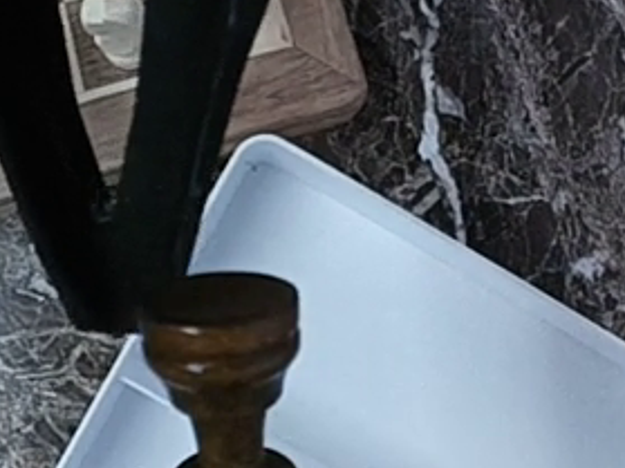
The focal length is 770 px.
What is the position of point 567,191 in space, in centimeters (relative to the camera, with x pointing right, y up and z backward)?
(8.9, 1.4, -25.7)

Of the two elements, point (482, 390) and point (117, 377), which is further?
point (482, 390)

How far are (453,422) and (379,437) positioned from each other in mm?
25

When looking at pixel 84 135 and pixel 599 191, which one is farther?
pixel 599 191

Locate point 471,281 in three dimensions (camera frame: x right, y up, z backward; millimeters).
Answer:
(53, -16, -251)

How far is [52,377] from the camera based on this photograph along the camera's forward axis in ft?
0.788

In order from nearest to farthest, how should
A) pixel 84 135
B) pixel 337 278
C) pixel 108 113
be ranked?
1. pixel 84 135
2. pixel 108 113
3. pixel 337 278

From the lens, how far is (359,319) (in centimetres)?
24.7

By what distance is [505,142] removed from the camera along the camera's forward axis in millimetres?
255

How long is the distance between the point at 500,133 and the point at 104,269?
0.186 meters

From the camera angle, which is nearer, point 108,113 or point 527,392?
point 108,113

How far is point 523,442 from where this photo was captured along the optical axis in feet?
0.822

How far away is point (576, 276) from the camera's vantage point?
25.6 cm

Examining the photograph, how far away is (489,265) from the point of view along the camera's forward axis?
0.813 feet

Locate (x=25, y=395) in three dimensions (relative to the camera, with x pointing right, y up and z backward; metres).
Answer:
(-0.094, -0.054, -0.239)

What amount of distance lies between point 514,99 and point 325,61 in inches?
2.85

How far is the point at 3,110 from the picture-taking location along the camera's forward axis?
9.8cm

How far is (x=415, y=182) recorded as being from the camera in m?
0.252

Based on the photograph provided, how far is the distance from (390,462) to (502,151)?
0.362ft

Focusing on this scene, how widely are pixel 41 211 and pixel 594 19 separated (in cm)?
22.7

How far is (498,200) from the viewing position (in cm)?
25.4

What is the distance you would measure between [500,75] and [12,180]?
19.5cm

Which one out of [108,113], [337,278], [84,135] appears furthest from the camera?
[337,278]
